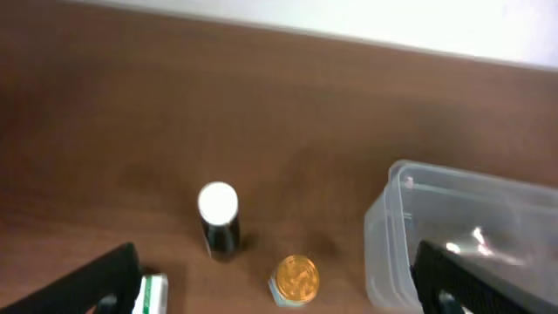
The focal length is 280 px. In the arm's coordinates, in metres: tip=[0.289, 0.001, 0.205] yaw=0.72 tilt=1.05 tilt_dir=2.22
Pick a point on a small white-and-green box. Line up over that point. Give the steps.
Small white-and-green box: pixel (150, 295)
Going straight down, the gripper lands: below the image
Offset right in the image ≈ -0.089 m
Offset up in the image ≈ 0.010 m
Image right, in the arm's axes = (cos(yaw), sin(yaw)) = (cos(0.72), sin(0.72)) = (0.752, 0.659)
Image up, in the arm's axes = (-sin(yaw), cos(yaw)) = (-0.659, 0.752)
Move = offset right × image right + offset up × image up = -0.089 × (0.752, 0.659) + 0.010 × (-0.659, 0.752) = (-0.074, -0.051) m
Target = tip + move = (0.289, 0.001) + (-0.074, -0.051) = (0.215, -0.050) m
Length of the move = √((-0.074)² + (-0.051)²) = 0.090 m
Lined up already (within 0.02 m)? 0.090 ≥ 0.02, so no
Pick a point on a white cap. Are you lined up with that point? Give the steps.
White cap: pixel (218, 221)
Going straight down, the gripper lands: below the image
Offset right in the image ≈ -0.032 m
Offset up in the image ≈ 0.055 m
Image right, in the arm's axes = (cos(yaw), sin(yaw)) = (cos(0.72), sin(0.72)) = (0.752, 0.659)
Image up, in the arm's axes = (-sin(yaw), cos(yaw)) = (-0.659, 0.752)
Move = offset right × image right + offset up × image up = -0.032 × (0.752, 0.659) + 0.055 × (-0.659, 0.752) = (-0.060, 0.020) m
Target = tip + move = (0.289, 0.001) + (-0.060, 0.020) = (0.229, 0.021) m
Length of the move = √((-0.060)² + 0.020²) = 0.063 m
Lined up (within 0.02 m)? 0.063 ≥ 0.02, so no
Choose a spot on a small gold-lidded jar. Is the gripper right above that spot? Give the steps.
Small gold-lidded jar: pixel (296, 279)
Going straight down, the gripper lands: below the image
Offset right in the image ≈ 0.037 m
Offset up in the image ≈ 0.024 m
Image right, in the arm's axes = (cos(yaw), sin(yaw)) = (cos(0.72), sin(0.72)) = (0.752, 0.659)
Image up, in the arm's axes = (-sin(yaw), cos(yaw)) = (-0.659, 0.752)
Move = offset right × image right + offset up × image up = 0.037 × (0.752, 0.659) + 0.024 × (-0.659, 0.752) = (0.012, 0.042) m
Target = tip + move = (0.289, 0.001) + (0.012, 0.042) = (0.301, 0.043) m
Length of the move = √(0.012² + 0.042²) = 0.044 m
Lined up (within 0.02 m)? 0.044 ≥ 0.02, so no
